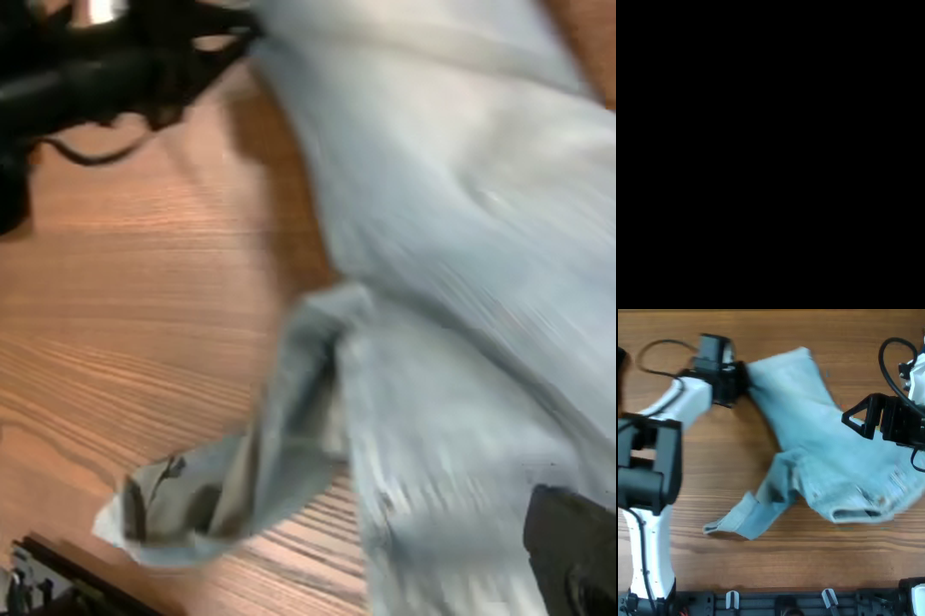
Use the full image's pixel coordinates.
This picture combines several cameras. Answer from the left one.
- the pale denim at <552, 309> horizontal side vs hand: right
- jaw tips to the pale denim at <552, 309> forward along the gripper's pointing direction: 20 cm
